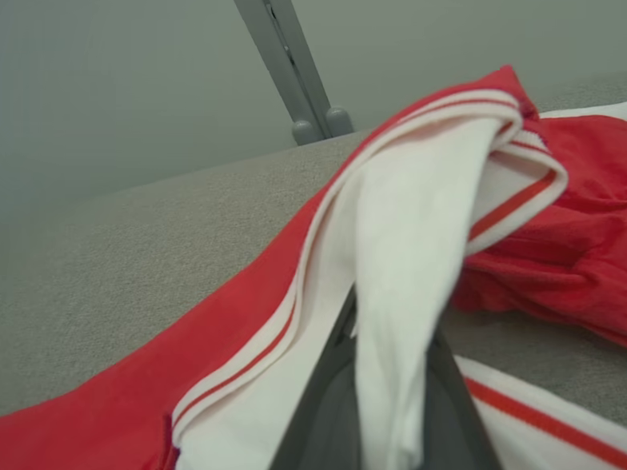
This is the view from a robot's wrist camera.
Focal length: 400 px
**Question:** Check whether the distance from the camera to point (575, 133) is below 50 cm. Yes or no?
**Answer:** Yes.

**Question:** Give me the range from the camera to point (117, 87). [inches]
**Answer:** 24.7 in.

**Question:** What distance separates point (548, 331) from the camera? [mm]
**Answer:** 182 mm.

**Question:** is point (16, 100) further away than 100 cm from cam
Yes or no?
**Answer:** No.

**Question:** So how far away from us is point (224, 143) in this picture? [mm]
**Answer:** 687 mm.

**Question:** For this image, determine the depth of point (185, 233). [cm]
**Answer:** 32.5 cm.

